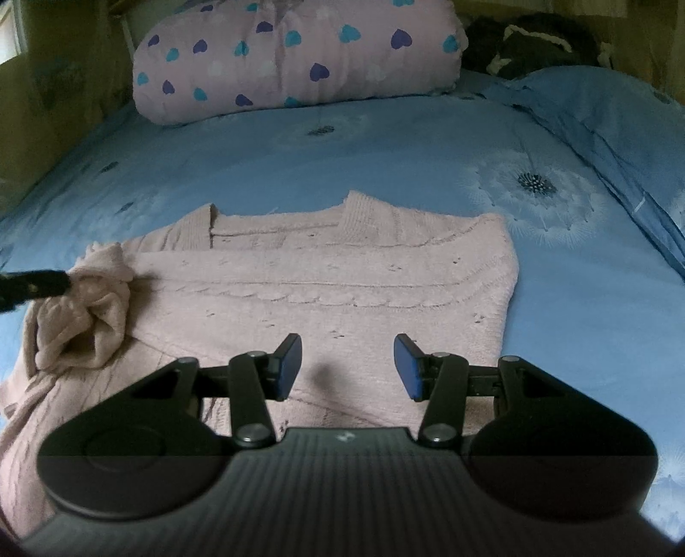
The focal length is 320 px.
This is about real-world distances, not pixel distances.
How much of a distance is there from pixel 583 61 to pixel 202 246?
3.581 ft

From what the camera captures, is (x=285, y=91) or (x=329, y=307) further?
(x=285, y=91)

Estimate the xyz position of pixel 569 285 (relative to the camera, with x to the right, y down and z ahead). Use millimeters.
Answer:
(179, 15, 212)

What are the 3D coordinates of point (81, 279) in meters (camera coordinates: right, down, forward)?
(-0.226, 0.011, 0.201)

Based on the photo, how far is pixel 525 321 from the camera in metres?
0.20

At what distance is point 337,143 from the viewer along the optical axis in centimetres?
46.8

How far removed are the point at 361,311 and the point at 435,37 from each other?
576 mm

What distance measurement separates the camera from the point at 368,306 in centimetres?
22.5

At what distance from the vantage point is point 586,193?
291mm

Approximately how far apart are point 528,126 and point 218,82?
0.66 metres

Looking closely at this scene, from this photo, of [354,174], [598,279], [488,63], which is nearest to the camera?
[598,279]

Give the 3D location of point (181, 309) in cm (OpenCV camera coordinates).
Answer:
(-14.3, 3.7, 24.7)

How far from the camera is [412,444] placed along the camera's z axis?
0.179 feet

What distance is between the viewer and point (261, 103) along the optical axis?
647 mm

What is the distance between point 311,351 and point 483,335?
0.11 meters

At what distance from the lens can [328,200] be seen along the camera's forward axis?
341mm

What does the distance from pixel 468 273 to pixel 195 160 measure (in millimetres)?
515

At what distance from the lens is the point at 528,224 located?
0.890 feet

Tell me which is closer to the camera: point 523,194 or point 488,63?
point 523,194

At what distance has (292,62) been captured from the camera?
564mm

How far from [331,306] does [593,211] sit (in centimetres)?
29.6

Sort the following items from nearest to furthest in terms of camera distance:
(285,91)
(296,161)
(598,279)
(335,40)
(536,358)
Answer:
(536,358), (598,279), (296,161), (335,40), (285,91)

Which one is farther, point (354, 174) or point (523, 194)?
point (354, 174)
